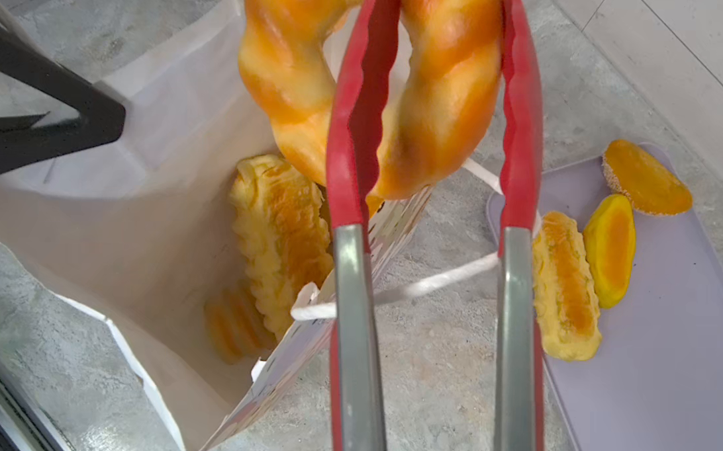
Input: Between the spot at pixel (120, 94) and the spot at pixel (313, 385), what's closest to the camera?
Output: The spot at pixel (120, 94).
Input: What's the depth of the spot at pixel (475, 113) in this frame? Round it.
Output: ~13 centimetres.
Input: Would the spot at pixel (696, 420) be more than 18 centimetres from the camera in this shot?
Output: Yes.
